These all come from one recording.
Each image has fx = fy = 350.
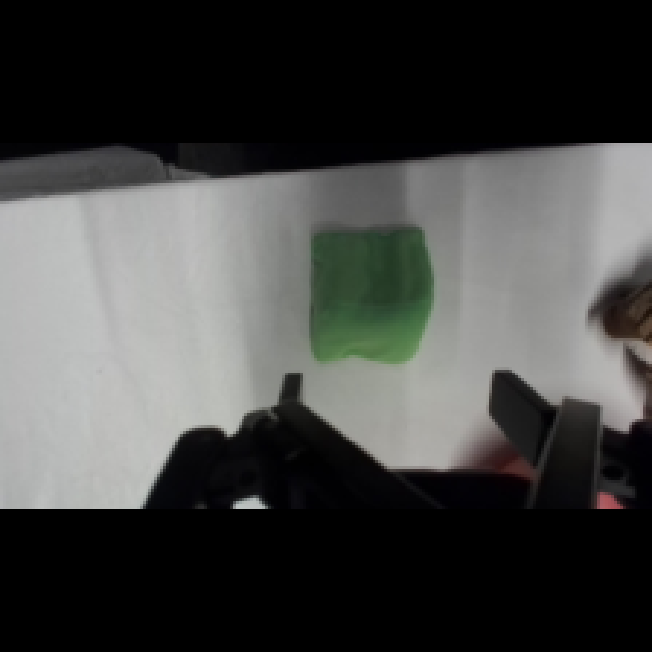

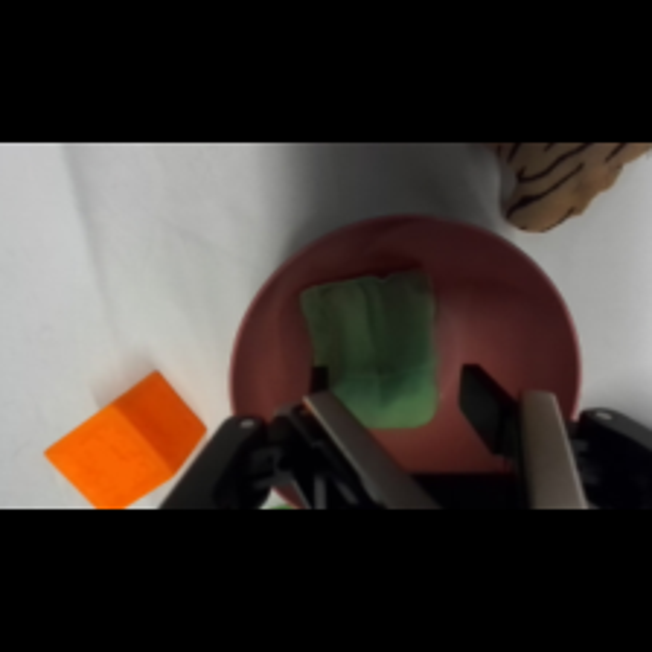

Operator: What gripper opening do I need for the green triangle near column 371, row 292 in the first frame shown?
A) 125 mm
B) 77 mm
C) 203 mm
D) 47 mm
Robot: B
